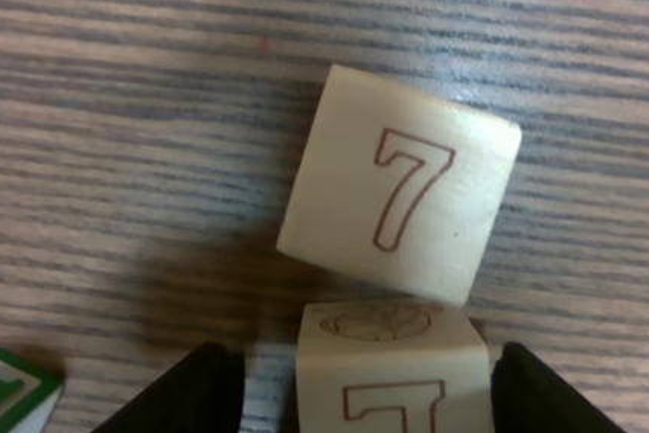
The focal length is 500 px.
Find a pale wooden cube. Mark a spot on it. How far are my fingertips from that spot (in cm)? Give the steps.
Where the fingertips would meet: pixel (345, 371), depth ≈ 9.5 cm
Pale wooden cube: pixel (395, 368), depth ≈ 7.9 cm
Forward = object depth - fingertip depth = 7.9 - 9.5 = -1.6 cm
Right of the fingertips ≈ 0.8 cm
Down from the fingertips ≈ -0.6 cm
Total distance = sqrt(forward^2 + right^2 + down^2) = sqrt((-1.6)^2 + 0.8^2 + (-0.6)^2) = 1.9 cm
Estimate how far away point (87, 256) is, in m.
0.105
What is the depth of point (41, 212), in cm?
10.4
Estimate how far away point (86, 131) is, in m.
0.102
